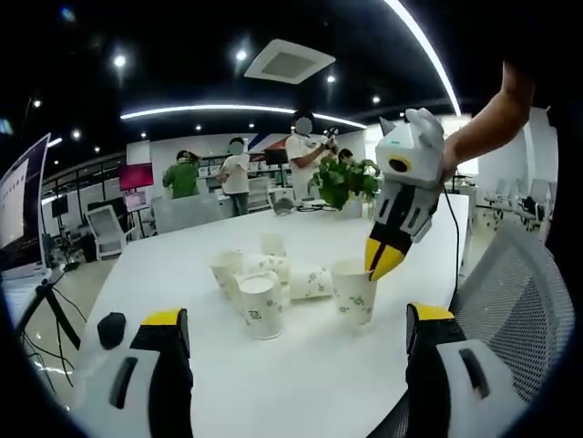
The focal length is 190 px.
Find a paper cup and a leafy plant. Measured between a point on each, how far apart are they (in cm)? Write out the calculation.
Paper cup: pixel (355, 291), depth ≈ 22.1 cm
Leafy plant: pixel (337, 180), depth ≈ 83.3 cm
Offset in the image plane ≈ 28.3 cm
Depth offset = 83.3 - 22.1 = 61.2 cm
Straight-line distance = sqrt(offset in the image plane^2 + depth offset^2) = sqrt(28.3^2 + 61.2^2) = 67.4 cm
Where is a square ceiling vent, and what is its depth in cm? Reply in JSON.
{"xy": [284, 61], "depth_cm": 193.8}
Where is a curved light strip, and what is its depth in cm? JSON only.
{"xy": [191, 107], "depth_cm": 301.3}
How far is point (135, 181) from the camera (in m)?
2.060
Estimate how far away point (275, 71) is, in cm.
219.0
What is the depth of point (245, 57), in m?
2.076
